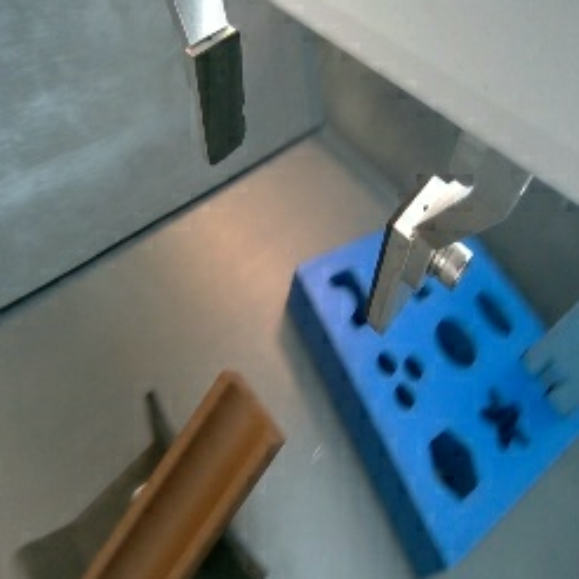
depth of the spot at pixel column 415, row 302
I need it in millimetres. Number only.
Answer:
382
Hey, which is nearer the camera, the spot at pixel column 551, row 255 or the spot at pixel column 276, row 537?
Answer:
spot at pixel column 276, row 537
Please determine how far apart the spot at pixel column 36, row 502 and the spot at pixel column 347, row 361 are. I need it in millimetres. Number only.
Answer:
261
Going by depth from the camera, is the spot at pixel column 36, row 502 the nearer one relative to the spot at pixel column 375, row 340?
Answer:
yes
